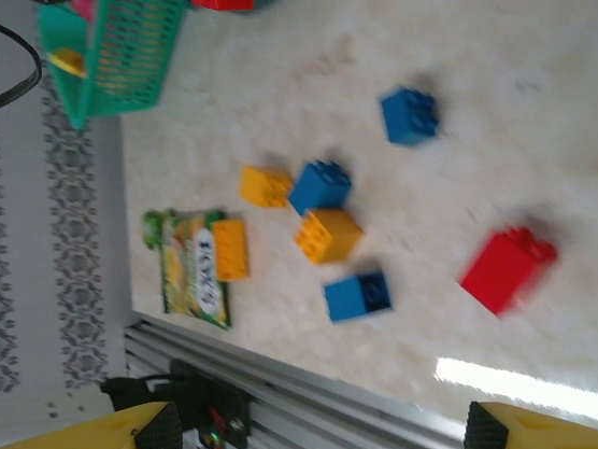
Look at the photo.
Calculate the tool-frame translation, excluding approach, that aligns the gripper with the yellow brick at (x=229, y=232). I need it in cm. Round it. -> left 10 cm, down 9 cm
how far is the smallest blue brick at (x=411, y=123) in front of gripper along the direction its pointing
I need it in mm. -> approx. 208 mm
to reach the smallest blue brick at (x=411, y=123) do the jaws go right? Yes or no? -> yes
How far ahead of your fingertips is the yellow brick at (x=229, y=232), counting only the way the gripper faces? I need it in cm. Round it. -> approx. 35 cm
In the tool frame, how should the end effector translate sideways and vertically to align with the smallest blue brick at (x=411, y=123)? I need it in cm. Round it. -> right 6 cm, up 4 cm
